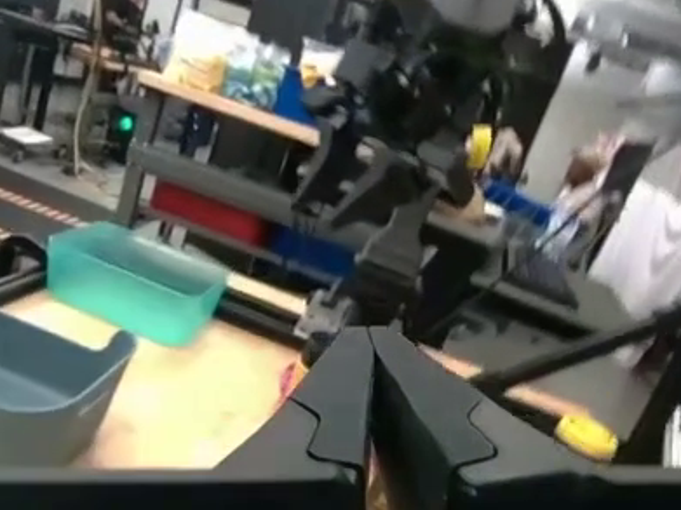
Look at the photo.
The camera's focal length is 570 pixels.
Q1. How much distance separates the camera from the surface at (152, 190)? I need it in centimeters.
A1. Approximately 251 cm.

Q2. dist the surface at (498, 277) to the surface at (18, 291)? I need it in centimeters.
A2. That's roughly 91 cm.

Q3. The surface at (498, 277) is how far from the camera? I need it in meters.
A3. Somewhere near 1.19 m.

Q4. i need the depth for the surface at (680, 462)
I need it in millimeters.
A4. It's 638 mm away.

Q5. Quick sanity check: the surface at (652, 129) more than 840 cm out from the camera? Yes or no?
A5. No

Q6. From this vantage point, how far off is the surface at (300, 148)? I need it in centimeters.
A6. Roughly 250 cm.

